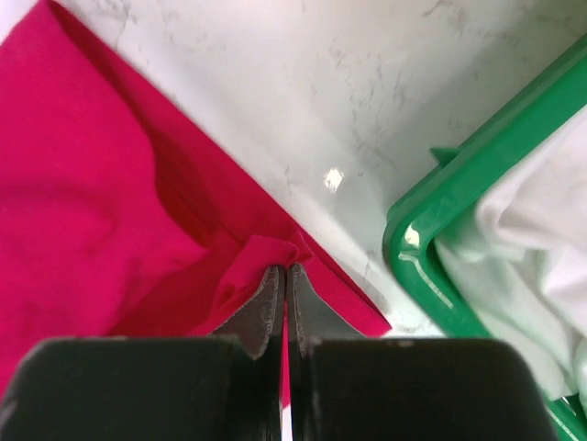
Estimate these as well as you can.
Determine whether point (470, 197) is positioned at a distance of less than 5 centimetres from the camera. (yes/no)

no

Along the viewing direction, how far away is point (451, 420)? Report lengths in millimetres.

29 millimetres

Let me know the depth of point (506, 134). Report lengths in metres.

0.110 metres

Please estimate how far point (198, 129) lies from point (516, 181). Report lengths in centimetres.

13.0 centimetres

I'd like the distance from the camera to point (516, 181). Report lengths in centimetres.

11.7 centimetres

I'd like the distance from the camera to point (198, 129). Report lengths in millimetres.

165 millimetres

